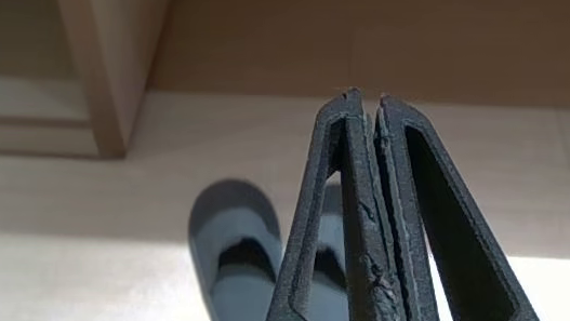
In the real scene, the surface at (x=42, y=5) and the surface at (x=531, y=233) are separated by 769 millimetres, point to point.
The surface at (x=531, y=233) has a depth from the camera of 874 millimetres.
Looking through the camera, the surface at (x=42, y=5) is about 1047 millimetres away.
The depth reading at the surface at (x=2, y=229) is 886 millimetres.
